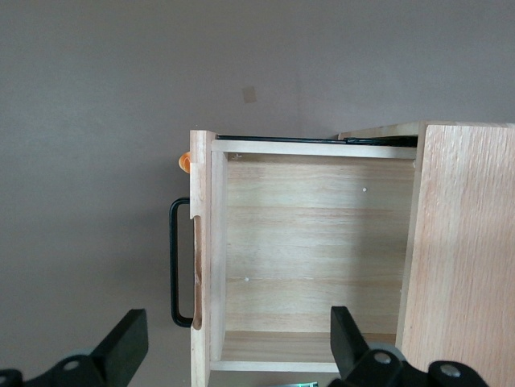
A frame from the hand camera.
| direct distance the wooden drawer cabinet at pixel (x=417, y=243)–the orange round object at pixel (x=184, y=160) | 427 mm |
